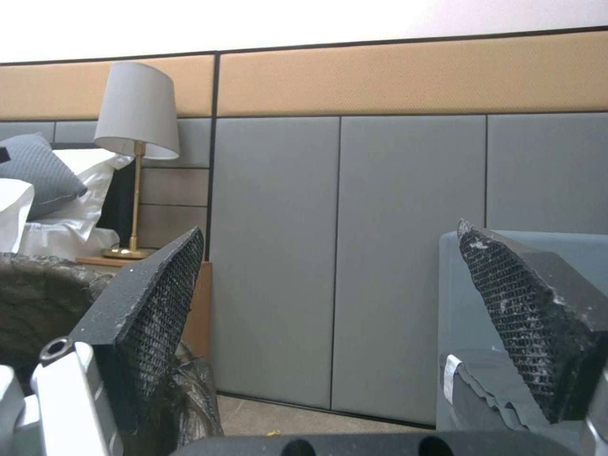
Of the point at column 236, row 30 and the point at column 392, row 361, the one sitting further away is the point at column 236, row 30.
The point at column 292, row 39 is at a depth of 117.9 centimeters.
In this image, the depth of the point at column 244, row 418 is roughly 104.9 centimeters.
The point at column 256, row 228 appears at a camera distance of 117.6 centimeters.
Seen from the camera, the point at column 434, row 421 lies at a depth of 102.4 centimeters.
The 3D distance between the point at column 392, row 361 and the point at column 256, row 228 comes to 60.6 centimeters.
The point at column 229, row 85 has a depth from the camera of 120.7 centimeters.
